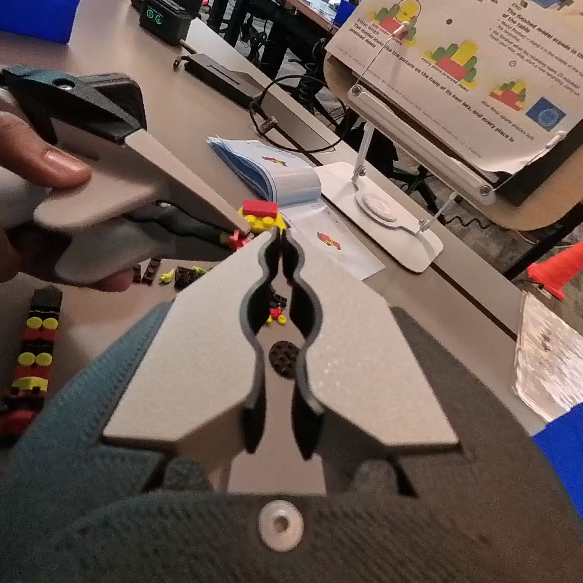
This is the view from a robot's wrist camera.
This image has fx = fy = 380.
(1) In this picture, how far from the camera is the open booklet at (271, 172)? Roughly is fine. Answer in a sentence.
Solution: The open booklet at (271, 172) has a depth from the camera of 44 centimetres.
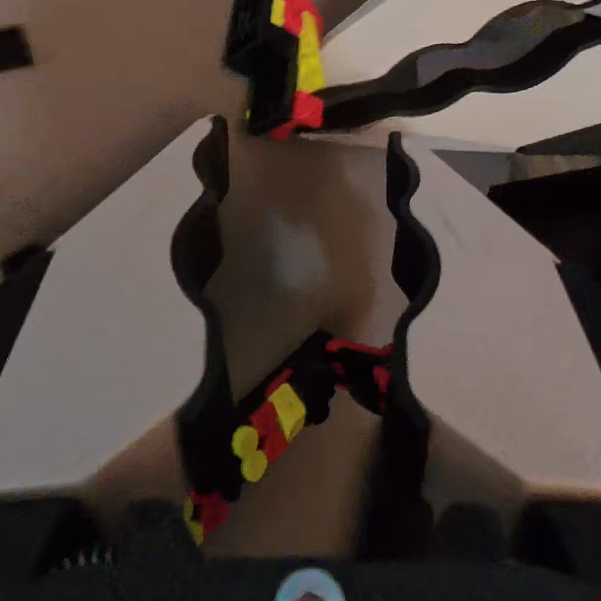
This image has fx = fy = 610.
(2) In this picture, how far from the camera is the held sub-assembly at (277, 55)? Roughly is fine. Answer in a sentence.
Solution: The held sub-assembly at (277, 55) has a depth from the camera of 15 centimetres.
